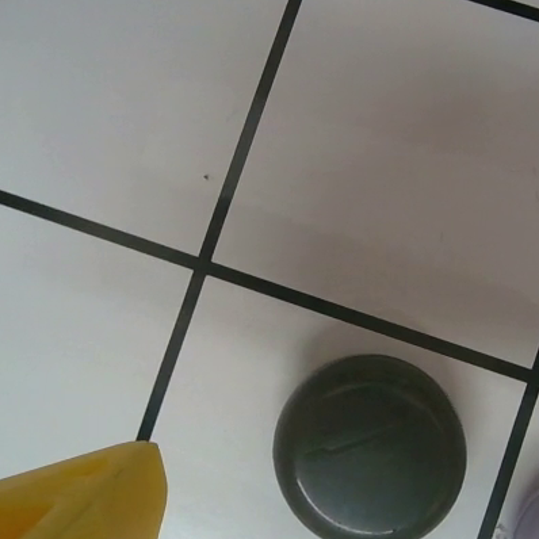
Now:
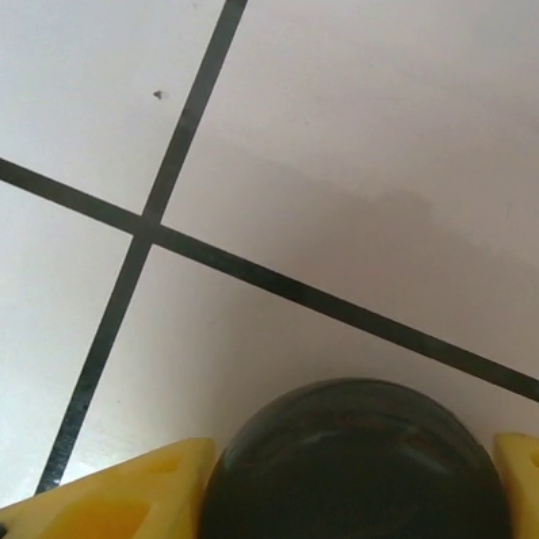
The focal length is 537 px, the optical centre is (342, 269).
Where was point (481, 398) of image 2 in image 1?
[435, 365]
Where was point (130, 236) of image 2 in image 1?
[191, 270]
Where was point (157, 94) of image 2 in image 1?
[206, 176]
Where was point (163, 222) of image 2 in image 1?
[213, 260]
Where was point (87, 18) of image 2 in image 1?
[157, 131]
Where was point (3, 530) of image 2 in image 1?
on the gripper
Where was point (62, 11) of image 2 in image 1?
[141, 127]
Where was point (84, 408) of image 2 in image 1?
[162, 392]
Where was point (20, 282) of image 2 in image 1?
[116, 307]
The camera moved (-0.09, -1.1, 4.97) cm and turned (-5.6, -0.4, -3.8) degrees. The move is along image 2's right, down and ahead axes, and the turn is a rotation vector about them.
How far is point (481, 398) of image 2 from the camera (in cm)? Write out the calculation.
Same point in image 1: (435, 365)
Lens distortion: small
Corrected for the turn = (435, 365) rotated by (5.6, 0.4, 3.8) degrees = (433, 318)
Disparity in y = 318 − 398 = -80 px
Pixels from centre = 318 − 269 = 49 px
Depth = (focal length × move down − pixels from centre × move ahead) ÷ disparity = (537 × (-1.1) − 49 × 4.97) ÷ (-80) = (-590.7 − 243.53) ÷ (-80) = -834.23 ÷ (-80) = 10.4 cm
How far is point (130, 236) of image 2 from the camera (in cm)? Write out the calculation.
Same point in image 1: (191, 270)
Lens distortion: small
Corrected for the turn = (191, 270) rotated by (5.6, 0.4, 3.8) degrees = (196, 207)
Disparity in x = 196 − 130 = 66 px
Pixels from centre = 196 − 342 = -146 px
Depth = (focal length × move right − pixels from centre × move ahead) ÷ disparity = (537 × (-0.09) − (-146) × 4.97) ÷ 66 = (-48.33 − (-725.62)) ÷ 66 = 677.29 ÷ 66 = 10.3 cm
